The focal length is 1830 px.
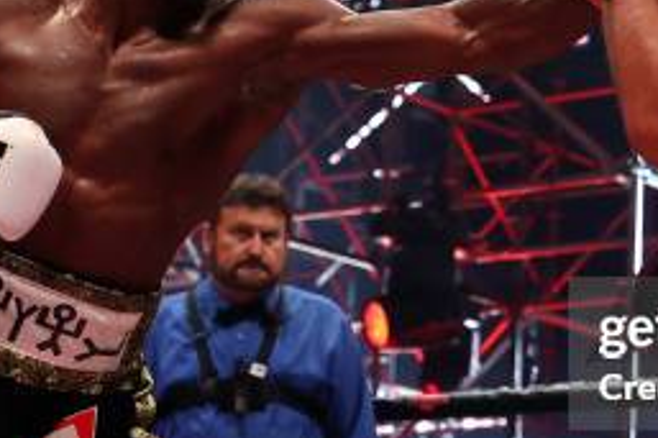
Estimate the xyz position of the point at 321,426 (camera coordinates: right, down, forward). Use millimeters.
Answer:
(-15, 409, 3637)

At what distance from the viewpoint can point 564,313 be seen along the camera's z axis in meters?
10.7

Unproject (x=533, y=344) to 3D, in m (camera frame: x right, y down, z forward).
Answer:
(1.19, 0.73, 10.59)

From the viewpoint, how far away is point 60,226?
2.60 meters

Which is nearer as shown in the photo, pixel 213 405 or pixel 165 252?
pixel 165 252

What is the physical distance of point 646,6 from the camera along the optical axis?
68.6 inches

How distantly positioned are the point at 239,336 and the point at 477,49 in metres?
1.35

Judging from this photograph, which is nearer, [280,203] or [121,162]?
[121,162]

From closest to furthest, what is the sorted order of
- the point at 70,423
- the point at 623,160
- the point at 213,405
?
the point at 70,423 → the point at 213,405 → the point at 623,160

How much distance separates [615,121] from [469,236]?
6.31 feet

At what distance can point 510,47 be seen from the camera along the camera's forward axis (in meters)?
2.49

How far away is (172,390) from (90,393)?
1034mm

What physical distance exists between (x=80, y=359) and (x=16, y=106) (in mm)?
378

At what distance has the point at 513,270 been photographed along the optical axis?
33.7ft

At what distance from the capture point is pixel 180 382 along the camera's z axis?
12.0 feet

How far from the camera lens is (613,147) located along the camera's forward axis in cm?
1105

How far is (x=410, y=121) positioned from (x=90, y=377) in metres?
8.24

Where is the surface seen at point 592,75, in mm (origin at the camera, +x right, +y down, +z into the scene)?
(1559, -848, 10775)

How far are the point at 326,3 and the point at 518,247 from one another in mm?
7621

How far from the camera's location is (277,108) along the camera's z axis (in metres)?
2.72

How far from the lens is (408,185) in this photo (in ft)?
32.4

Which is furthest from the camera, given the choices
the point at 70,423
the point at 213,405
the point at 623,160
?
the point at 623,160

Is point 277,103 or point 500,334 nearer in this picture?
point 277,103
